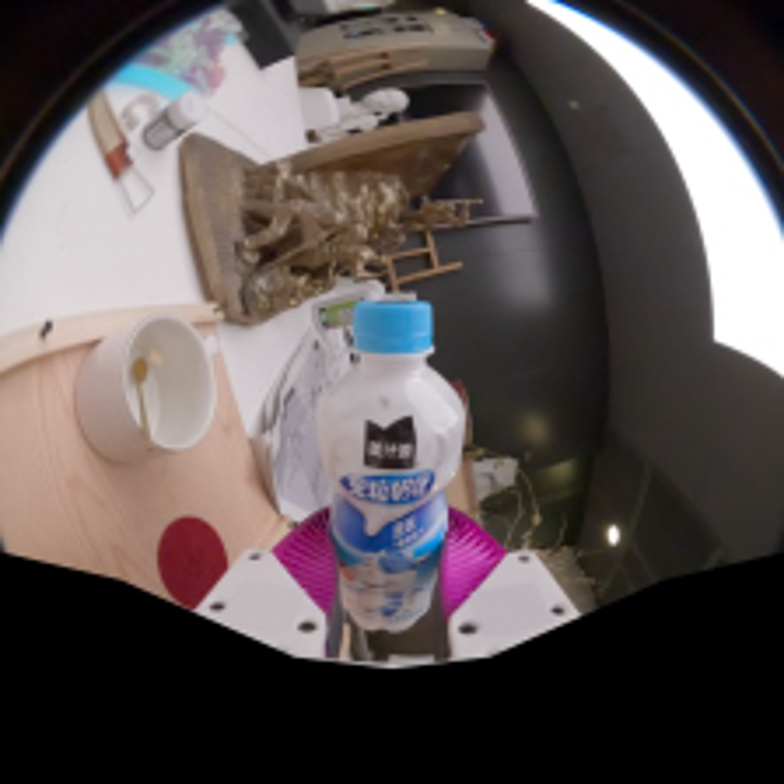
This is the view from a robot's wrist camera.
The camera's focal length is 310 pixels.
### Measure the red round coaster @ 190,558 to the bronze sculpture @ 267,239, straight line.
0.346m

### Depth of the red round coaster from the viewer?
0.186m

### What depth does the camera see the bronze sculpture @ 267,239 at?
0.309m

